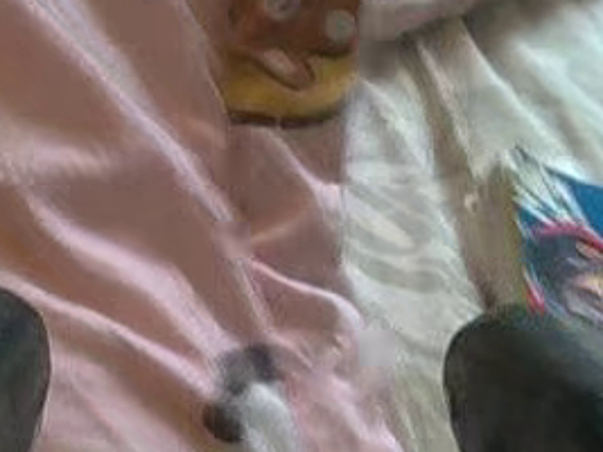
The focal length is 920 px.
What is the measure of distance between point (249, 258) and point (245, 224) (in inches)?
0.48

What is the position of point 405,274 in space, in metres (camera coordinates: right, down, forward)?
(0.035, 0.017, 0.327)

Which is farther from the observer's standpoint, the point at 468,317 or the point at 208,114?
the point at 468,317

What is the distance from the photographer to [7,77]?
0.210 metres

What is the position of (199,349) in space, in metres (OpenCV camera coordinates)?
(-0.024, 0.029, 0.210)

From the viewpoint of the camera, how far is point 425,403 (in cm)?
29.6

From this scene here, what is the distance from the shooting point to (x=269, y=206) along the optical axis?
0.864ft

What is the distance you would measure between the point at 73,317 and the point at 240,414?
4.6cm

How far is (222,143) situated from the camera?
0.258m

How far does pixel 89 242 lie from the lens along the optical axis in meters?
0.204

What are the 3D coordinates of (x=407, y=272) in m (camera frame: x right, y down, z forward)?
(0.036, 0.017, 0.329)

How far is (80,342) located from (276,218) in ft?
0.286

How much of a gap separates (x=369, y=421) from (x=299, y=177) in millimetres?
73

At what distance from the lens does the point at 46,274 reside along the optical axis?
0.195 m

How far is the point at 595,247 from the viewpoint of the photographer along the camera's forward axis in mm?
364

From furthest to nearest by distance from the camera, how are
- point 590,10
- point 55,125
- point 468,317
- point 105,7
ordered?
1. point 590,10
2. point 468,317
3. point 105,7
4. point 55,125

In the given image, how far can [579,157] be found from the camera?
0.421 metres

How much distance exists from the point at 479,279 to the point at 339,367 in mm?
107

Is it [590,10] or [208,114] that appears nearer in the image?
[208,114]

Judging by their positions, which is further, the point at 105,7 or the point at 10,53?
the point at 105,7

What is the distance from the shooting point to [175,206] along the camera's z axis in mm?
225

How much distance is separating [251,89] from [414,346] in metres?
0.103

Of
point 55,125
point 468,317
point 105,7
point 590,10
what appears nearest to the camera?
point 55,125
